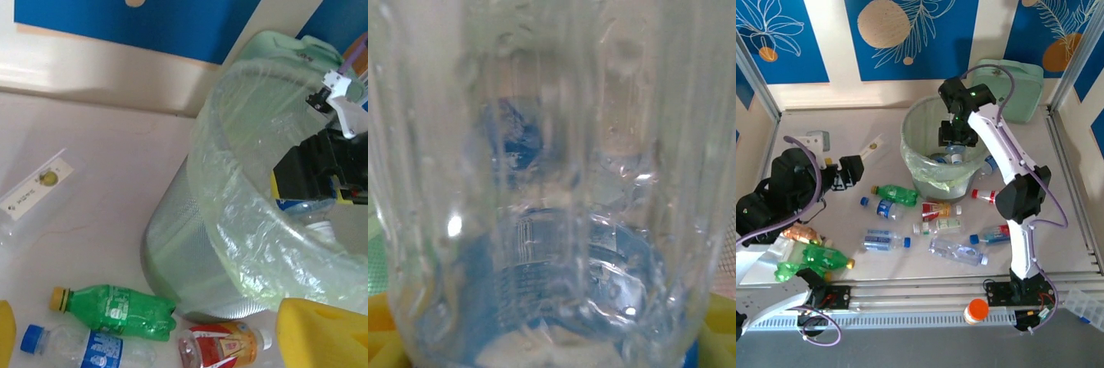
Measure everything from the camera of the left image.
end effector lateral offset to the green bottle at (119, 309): 28 mm to the left
